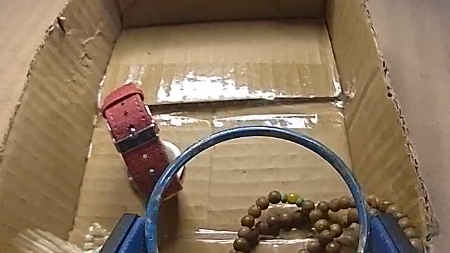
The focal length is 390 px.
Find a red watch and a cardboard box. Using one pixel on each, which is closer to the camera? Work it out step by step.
Red watch: pixel (126, 116), depth ~ 16.4 cm
Cardboard box: pixel (225, 33), depth ~ 27.0 cm
Comparison: 16.4 < 27.0
Closer: red watch
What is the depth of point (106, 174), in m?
0.21
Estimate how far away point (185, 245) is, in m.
0.18
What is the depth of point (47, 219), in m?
0.17
